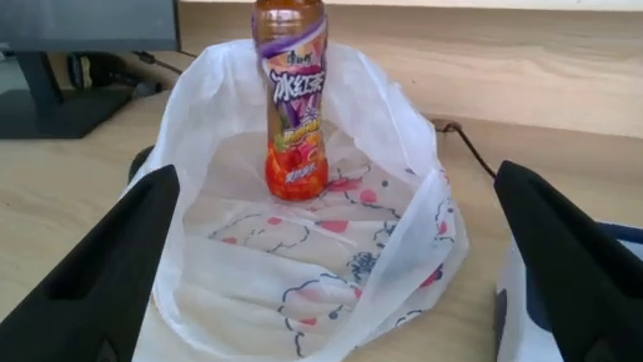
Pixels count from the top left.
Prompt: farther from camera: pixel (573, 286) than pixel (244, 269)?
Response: No.

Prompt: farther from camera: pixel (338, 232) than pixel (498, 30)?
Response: No.

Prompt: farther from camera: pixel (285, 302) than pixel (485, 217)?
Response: No.

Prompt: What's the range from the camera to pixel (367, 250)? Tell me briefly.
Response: Depth: 34 centimeters.

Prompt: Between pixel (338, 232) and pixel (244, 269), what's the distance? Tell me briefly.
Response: Just about 9 centimeters.

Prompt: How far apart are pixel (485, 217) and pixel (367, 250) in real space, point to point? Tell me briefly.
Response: roughly 13 centimeters

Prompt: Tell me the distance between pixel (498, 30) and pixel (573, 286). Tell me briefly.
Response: ~52 centimeters

